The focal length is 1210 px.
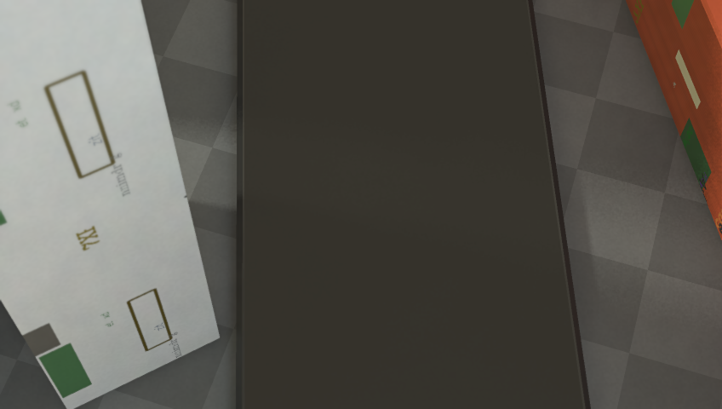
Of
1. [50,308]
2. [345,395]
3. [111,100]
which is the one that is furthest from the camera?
[345,395]

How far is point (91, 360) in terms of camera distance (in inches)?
9.84

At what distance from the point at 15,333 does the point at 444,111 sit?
11.3cm

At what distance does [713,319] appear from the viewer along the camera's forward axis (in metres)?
0.278

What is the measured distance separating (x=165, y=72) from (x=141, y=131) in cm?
12.0

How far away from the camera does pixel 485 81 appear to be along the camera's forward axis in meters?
0.299

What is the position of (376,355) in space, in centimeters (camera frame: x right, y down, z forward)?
(0.3, 3.3, 26.4)

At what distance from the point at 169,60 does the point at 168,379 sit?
87 millimetres

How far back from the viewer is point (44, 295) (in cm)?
21.9

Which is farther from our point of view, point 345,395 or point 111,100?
point 345,395

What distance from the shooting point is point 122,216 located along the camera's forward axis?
21.0cm

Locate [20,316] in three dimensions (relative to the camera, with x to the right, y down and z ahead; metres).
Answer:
(-0.062, 0.020, 0.220)

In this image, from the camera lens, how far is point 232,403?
0.267 metres

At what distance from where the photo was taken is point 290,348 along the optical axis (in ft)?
0.867

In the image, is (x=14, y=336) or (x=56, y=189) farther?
(x=14, y=336)

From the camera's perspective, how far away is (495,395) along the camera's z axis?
26.0cm

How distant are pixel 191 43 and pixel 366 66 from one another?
48mm

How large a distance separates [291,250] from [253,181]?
0.81 inches

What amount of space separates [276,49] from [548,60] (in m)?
0.070

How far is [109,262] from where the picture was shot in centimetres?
22.1

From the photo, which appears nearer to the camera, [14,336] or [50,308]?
[50,308]

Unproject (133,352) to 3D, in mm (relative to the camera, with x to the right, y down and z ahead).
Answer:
(-48, 31, 257)

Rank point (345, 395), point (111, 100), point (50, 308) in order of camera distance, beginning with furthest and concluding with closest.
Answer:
point (345, 395)
point (50, 308)
point (111, 100)
